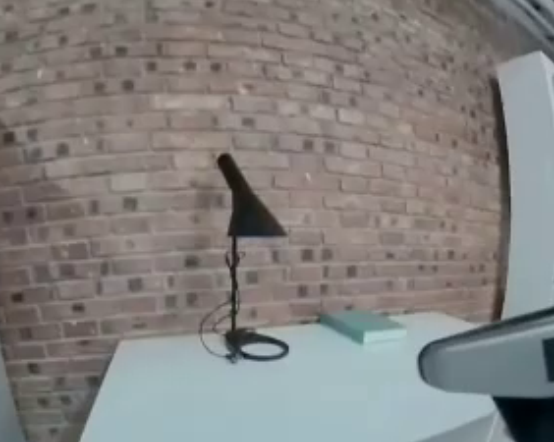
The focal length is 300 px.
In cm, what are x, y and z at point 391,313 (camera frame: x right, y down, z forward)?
(44.9, 32.6, 111.1)

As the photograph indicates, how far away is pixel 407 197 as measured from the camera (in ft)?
3.81

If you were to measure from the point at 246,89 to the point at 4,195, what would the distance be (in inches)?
29.98

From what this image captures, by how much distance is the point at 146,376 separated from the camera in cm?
50.3

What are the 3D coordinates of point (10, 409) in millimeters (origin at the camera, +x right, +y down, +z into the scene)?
(-711, 469, 477)

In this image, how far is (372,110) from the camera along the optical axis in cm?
112.0

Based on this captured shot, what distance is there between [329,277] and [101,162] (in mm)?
780

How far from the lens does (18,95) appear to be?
66.5 centimetres

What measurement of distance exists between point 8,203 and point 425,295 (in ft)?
4.86

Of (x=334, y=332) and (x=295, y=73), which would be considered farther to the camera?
(x=295, y=73)

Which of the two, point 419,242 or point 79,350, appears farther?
point 419,242

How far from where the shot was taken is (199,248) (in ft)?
2.75

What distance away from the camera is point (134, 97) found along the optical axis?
31.45 inches

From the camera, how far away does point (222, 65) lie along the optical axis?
911 millimetres

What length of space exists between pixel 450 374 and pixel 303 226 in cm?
84.9

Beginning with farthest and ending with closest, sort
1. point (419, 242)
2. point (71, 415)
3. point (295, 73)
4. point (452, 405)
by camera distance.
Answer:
1. point (419, 242)
2. point (295, 73)
3. point (71, 415)
4. point (452, 405)

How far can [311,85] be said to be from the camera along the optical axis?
3.364 feet

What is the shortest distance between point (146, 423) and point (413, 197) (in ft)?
3.82

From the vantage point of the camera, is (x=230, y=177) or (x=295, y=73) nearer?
(x=230, y=177)

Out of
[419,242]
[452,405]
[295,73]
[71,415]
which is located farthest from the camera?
[419,242]

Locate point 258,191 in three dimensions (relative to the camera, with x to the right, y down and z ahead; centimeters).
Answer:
(-5.4, -8.9, 92.4)

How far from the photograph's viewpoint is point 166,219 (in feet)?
2.64

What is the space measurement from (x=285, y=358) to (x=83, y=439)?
0.47 metres
